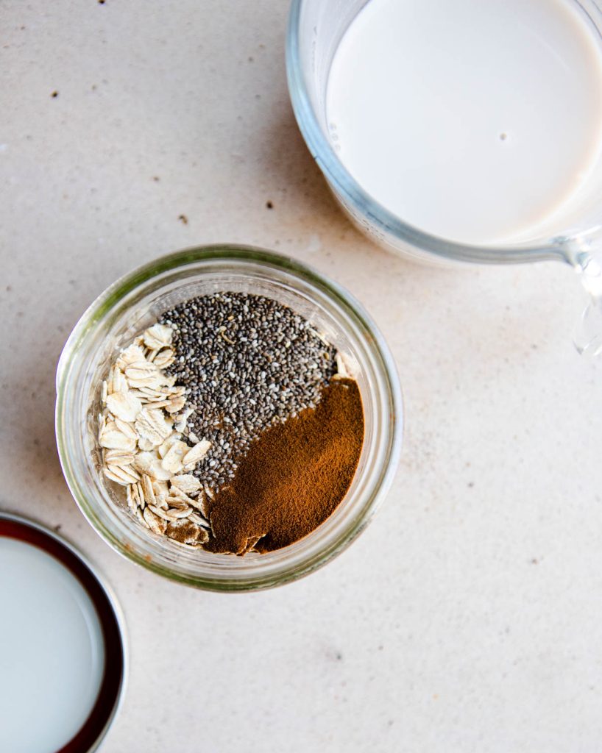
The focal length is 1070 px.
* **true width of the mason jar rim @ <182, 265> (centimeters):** 8.6
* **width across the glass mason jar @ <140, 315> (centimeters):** 8.9
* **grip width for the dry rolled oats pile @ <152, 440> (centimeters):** 2.7
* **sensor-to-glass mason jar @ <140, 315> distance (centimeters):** 27.7
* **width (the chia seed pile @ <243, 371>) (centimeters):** 5.1
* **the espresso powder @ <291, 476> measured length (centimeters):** 5.2
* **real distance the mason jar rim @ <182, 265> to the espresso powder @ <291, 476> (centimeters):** 6.0
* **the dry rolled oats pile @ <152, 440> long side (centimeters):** 5.2
